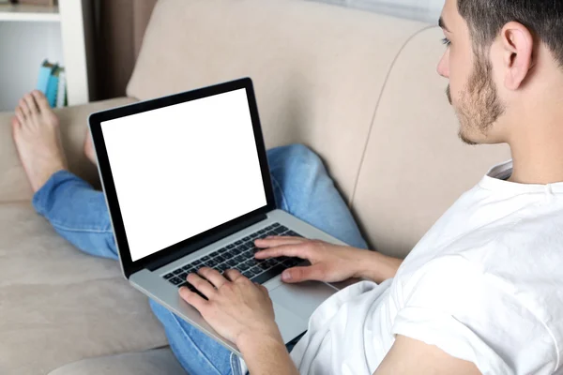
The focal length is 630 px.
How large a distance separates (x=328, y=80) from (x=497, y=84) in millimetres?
716

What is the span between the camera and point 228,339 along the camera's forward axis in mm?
898

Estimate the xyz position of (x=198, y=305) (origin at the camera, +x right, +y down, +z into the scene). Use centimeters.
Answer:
(-12, 18, 94)

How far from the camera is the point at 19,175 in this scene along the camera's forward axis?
1.54 meters

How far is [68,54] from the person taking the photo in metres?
1.87

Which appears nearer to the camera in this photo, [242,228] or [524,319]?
[524,319]

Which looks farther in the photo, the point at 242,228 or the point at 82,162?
the point at 82,162

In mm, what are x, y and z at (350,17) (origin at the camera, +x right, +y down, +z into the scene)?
(153, -378, 1398)

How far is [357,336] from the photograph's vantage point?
840mm

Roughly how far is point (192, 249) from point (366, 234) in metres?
0.36

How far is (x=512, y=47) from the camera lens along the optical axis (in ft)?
2.07

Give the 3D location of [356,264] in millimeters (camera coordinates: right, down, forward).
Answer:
(128, 133, 1085)

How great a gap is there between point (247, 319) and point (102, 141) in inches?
14.8

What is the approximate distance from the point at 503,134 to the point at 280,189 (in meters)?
0.71

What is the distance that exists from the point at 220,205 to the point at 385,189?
1.05 ft

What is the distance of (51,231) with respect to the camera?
142 centimetres

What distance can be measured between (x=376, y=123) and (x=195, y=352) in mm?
563

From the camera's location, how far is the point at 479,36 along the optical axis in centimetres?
67

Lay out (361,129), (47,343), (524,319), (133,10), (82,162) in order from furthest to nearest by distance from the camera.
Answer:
(133,10) > (82,162) > (361,129) > (47,343) > (524,319)

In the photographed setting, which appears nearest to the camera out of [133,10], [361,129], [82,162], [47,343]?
[47,343]

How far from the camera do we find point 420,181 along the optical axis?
3.83ft

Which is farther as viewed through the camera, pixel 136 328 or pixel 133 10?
pixel 133 10

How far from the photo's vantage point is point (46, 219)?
4.83 feet
